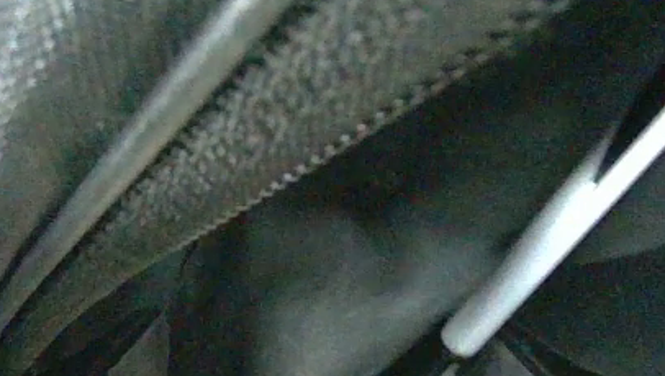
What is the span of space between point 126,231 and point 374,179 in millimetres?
50

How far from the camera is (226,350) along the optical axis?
0.160 meters

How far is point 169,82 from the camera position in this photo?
0.234 feet

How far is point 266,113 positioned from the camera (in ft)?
0.235

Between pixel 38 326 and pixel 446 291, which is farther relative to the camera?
pixel 446 291

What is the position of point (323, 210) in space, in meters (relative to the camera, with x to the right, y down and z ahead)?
(-0.002, 0.004, 0.130)

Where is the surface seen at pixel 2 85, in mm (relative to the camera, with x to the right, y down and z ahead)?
(-33, -10, 71)

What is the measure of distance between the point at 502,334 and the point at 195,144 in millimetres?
71

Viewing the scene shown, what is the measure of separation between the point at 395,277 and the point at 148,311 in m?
0.049

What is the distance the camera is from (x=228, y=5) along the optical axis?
65 mm

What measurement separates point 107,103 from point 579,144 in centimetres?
6.5

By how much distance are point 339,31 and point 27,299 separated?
0.057 metres

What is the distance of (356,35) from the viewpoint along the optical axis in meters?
0.066

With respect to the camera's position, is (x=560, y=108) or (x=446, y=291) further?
(x=446, y=291)

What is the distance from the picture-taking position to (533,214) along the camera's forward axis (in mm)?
109

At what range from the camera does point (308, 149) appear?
7.4cm

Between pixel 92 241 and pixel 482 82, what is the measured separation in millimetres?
59

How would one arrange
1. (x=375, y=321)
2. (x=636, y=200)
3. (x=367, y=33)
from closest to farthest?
(x=367, y=33)
(x=636, y=200)
(x=375, y=321)

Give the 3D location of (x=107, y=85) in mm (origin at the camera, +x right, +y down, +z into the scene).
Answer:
(-23, -10, 73)

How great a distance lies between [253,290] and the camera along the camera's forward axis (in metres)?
0.148

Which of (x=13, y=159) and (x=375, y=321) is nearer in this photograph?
(x=13, y=159)

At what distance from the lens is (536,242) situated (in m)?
0.105

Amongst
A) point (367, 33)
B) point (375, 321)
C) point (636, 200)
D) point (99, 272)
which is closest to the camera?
point (367, 33)
